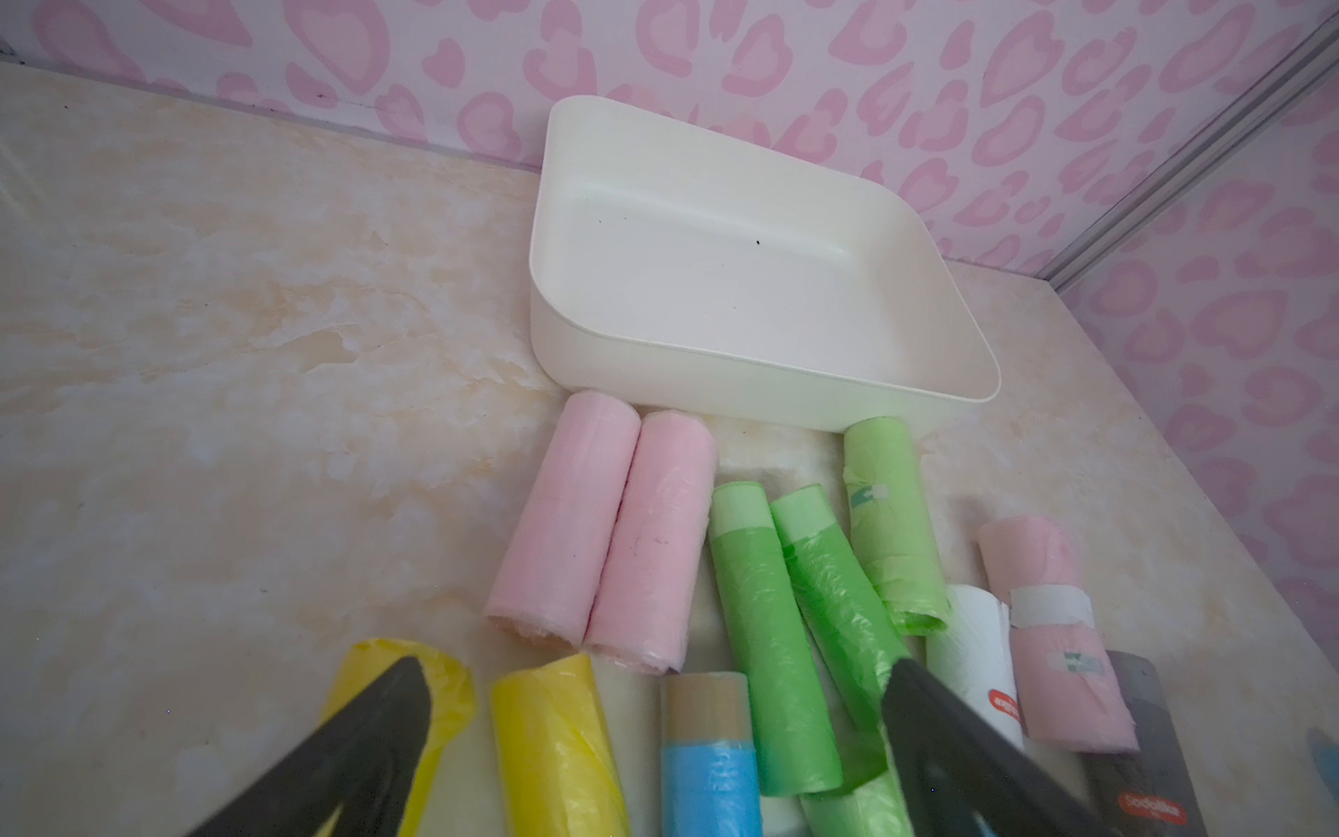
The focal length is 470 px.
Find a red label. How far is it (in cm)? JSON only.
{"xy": [1141, 806], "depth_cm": 25.5}
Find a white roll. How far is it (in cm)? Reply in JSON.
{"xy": [969, 658], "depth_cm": 26.7}
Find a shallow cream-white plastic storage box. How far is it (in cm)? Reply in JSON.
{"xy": [746, 283], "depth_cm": 44.6}
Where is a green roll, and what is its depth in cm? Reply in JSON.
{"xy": [792, 727], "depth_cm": 22.1}
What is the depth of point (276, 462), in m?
0.252
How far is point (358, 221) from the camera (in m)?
0.353
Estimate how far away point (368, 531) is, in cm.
24.8
